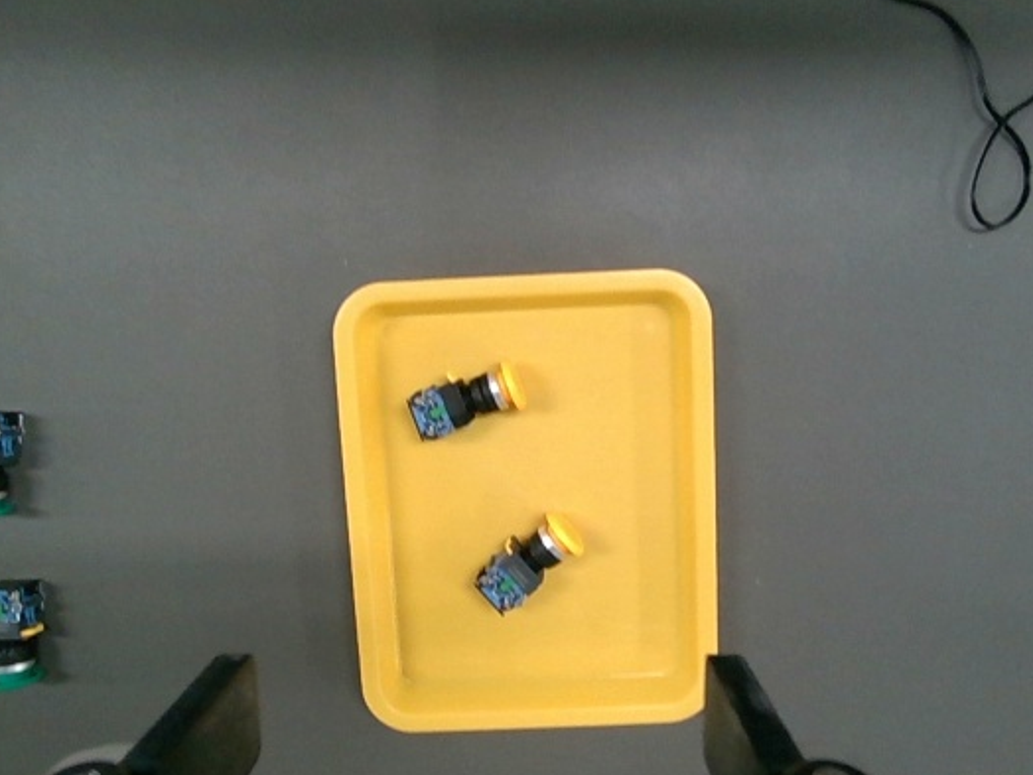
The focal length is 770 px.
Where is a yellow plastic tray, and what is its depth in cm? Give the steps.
Pixel: (610, 350)
Edge pixels: (520, 277), (539, 726)
Apparent size = sqrt((539 - 520)^2 + (726 - 277)^2) = 449 px
Actual size: about 32.8 cm
Distance = focal length * actual size / apparent size = 770 * 32.8 / 449 = 56.2 cm
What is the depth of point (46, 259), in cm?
56.1
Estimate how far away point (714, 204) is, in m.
0.546
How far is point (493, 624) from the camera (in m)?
0.585
